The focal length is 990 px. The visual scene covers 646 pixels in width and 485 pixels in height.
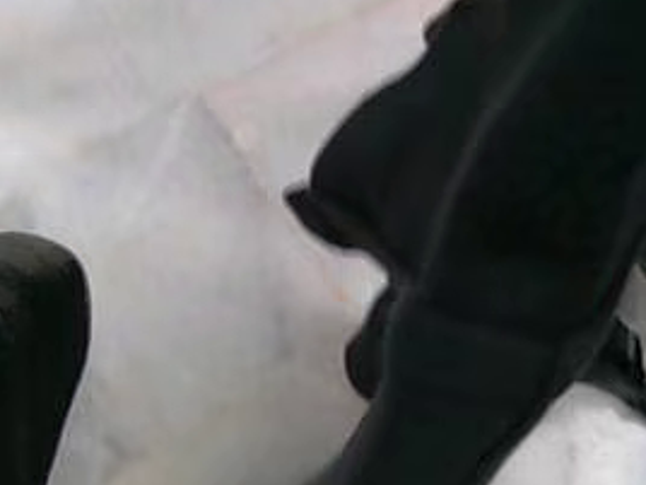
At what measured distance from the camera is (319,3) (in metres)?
0.859

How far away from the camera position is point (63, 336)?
0.095 m

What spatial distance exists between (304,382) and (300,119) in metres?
0.224

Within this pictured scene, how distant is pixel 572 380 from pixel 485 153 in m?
0.030

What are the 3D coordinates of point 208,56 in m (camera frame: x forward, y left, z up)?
(0.827, 0.098, 0.160)

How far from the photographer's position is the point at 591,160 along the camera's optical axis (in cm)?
10.6

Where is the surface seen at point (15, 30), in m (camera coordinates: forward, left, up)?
(0.815, 0.260, 0.180)

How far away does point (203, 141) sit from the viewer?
80.6 centimetres

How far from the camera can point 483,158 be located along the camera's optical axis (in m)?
0.113

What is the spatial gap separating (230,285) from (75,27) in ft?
0.853

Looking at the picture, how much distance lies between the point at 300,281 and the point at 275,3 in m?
0.251

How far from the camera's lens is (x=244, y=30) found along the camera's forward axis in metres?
0.839

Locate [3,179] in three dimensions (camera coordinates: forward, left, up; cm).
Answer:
(77.7, 25.7, 5.1)

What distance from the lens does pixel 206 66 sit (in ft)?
2.707

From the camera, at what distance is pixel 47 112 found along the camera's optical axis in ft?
2.614

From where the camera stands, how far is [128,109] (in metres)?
0.805
